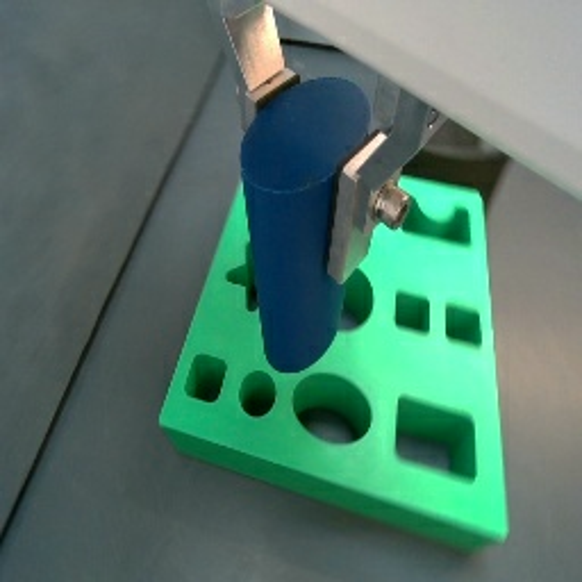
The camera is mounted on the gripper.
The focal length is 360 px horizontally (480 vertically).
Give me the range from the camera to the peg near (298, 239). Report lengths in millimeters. 127
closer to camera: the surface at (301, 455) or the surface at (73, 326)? surface at (301, 455)
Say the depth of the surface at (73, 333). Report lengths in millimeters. 316
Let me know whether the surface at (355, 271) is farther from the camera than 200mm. yes
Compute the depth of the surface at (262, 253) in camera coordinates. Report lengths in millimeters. 137
